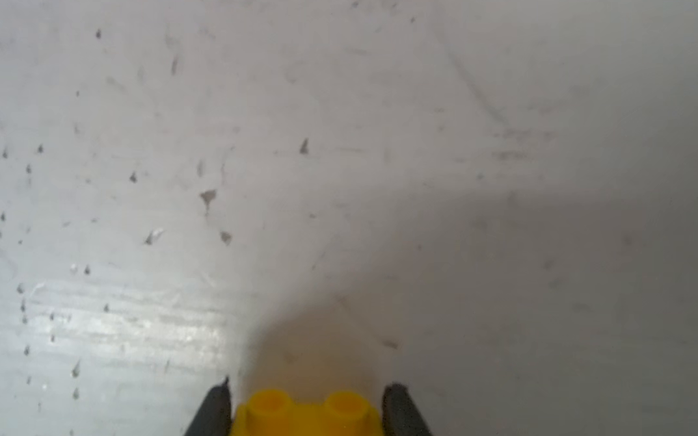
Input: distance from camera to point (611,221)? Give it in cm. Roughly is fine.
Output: 10 cm
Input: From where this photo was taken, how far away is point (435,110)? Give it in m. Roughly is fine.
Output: 0.10 m
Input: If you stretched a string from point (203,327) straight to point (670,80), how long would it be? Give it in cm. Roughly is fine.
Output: 12 cm
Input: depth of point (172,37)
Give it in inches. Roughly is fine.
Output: 4 in
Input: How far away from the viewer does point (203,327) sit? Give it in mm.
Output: 106 mm
